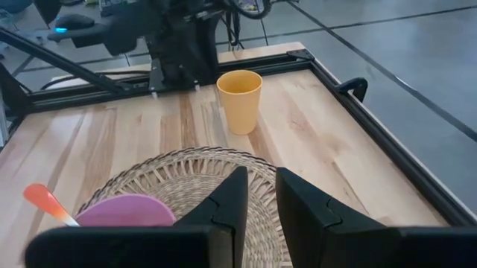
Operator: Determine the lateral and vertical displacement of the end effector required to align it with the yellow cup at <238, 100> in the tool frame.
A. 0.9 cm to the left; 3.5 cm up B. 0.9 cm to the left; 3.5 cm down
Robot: B. 0.9 cm to the left; 3.5 cm down
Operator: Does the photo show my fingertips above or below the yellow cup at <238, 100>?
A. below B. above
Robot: A. below
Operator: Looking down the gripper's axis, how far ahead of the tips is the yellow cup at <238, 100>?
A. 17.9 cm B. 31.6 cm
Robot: B. 31.6 cm
